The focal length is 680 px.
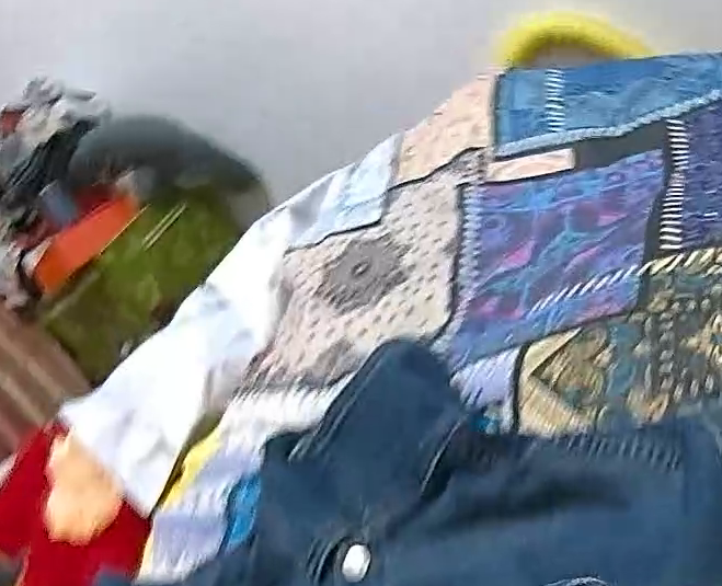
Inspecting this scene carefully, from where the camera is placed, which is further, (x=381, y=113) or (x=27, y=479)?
(x=381, y=113)

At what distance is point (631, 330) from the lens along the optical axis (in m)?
0.351

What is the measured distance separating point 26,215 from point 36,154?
1.106 ft

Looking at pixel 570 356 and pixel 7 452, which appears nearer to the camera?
pixel 570 356

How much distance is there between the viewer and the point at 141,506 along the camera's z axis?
670 mm

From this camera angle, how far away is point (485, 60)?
145.6cm

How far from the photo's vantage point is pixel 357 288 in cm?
67.7

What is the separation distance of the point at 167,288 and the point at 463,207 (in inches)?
47.21

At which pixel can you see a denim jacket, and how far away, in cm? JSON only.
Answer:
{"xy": [540, 525], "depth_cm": 30.0}

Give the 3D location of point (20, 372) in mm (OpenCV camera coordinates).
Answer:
(-1000, 179, 1785)

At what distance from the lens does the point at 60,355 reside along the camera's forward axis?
6.074ft

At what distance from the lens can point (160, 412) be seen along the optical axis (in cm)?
73.8

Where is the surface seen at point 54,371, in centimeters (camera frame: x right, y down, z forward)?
(-90.6, 18.6, 183.1)

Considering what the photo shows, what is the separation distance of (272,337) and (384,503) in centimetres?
37.3

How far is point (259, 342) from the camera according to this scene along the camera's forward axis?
30.99 inches

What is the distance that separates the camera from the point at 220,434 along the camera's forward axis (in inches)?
24.79

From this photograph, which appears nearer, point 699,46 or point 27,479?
point 27,479

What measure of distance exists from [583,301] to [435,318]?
0.198 m
